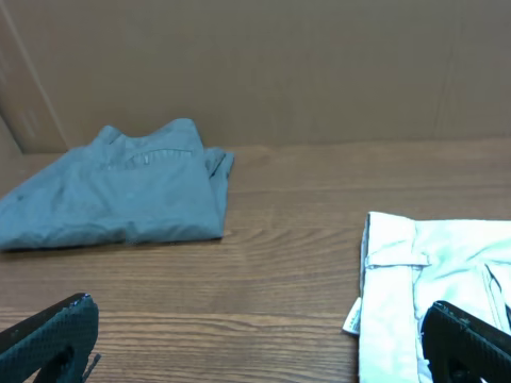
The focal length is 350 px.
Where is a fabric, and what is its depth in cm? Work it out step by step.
Position in the image: (132, 190)
Endpoints: (15, 188), (227, 177)
Size in the image = √((227 - 15)² + (188 - 177)²) = 212 px
Actual size ≈ 27.7 cm
Distance from the camera = focal length · actual size / size in the image = 350 · 27.7 / 212 = 45.7 cm
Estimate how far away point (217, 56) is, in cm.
53.3
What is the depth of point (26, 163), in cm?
62.5
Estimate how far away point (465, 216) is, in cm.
39.7
